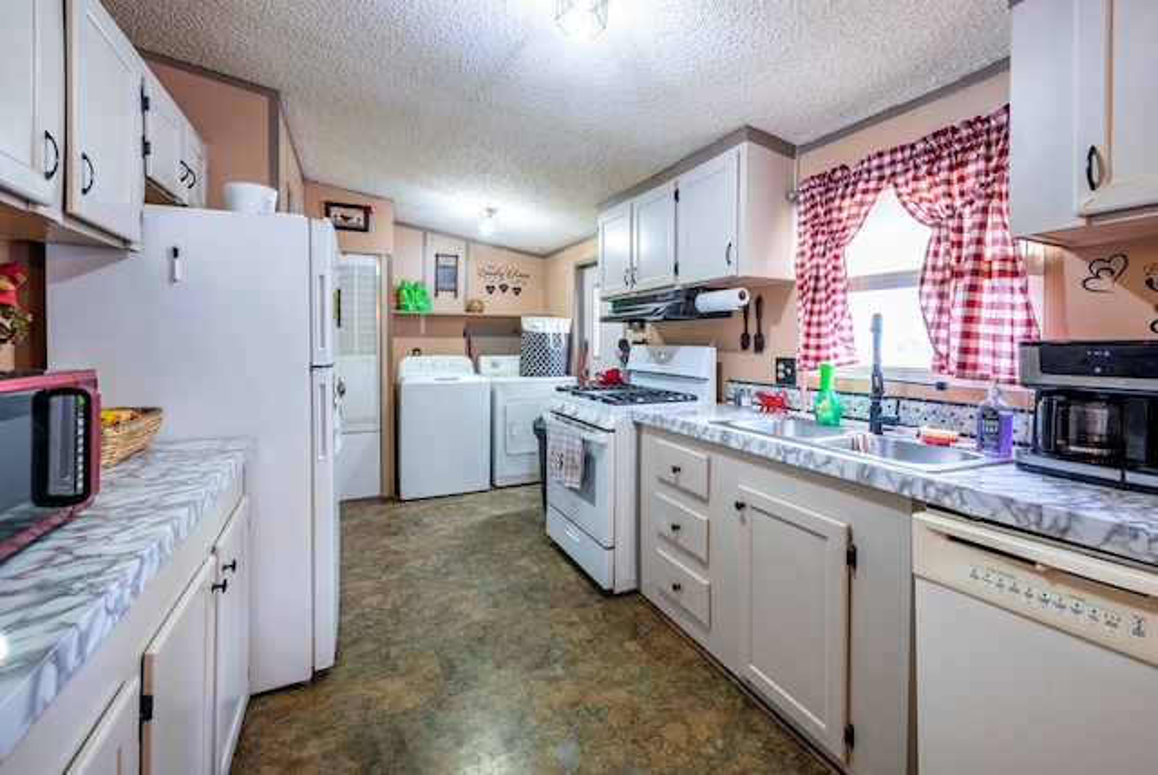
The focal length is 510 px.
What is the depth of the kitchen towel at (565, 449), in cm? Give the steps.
Opposite edges: (564, 422), (566, 487)
Real span ≈ 34.7 cm
Apparent span = √((566 − 564)² + (487 − 422)²) = 65 px
Depth = focal length × real span ÷ apparent span = 510 × 34.7 ÷ 65 = 272.3 cm
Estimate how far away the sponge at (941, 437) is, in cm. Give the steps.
Opposite edges: (918, 434), (959, 439)
Real span ≈ 13.3 cm
Apparent span = √((959 − 918)² + (439 − 434)²) = 41 px
Depth = focal length × real span ÷ apparent span = 510 × 13.3 ÷ 41 = 165.4 cm
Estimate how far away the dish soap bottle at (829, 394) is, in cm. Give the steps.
Opposite edges: (831, 363), (827, 426)
Real span ≈ 25.3 cm
Apparent span = √((831 − 827)² + (426 − 363)²) = 63 px
Depth = focal length × real span ÷ apparent span = 510 × 25.3 ÷ 63 = 204.8 cm
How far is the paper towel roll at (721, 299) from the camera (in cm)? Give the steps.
Opposite edges: (694, 303), (749, 298)
Real span ≈ 27.0 cm
Apparent span = √((749 − 694)² + (303 − 298)²) = 55 px
Depth = focal length × real span ÷ apparent span = 510 × 27.0 ÷ 55 = 250.4 cm
